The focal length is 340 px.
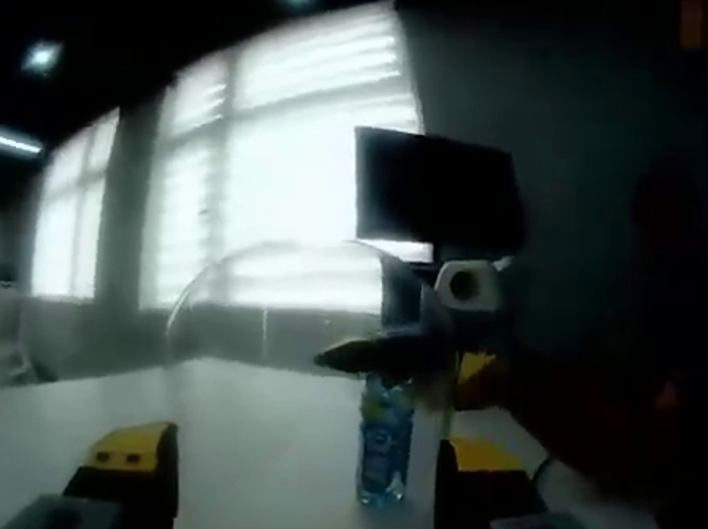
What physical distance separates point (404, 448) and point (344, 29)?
6.928 feet

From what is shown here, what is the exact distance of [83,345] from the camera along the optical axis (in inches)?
77.09

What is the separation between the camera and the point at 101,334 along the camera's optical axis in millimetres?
1896

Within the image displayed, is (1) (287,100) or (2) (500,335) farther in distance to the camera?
(1) (287,100)

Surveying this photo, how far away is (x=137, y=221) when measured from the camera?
1906mm

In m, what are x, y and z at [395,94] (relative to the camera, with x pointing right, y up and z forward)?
(0.232, 0.857, 1.539)

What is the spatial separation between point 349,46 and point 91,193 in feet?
7.657

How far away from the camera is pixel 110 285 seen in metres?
1.921

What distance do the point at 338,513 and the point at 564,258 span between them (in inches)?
48.42

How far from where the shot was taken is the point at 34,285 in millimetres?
2359

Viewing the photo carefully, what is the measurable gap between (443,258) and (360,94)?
97.5 centimetres

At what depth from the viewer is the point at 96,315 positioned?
1936 millimetres

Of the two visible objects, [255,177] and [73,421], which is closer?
[73,421]

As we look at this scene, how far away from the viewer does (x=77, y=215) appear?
2.194m

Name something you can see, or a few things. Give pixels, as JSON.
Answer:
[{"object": "white table", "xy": [27, 453]}]

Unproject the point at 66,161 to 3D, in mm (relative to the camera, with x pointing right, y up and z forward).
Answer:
(-2958, 1189, 2447)

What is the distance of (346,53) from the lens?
1653mm
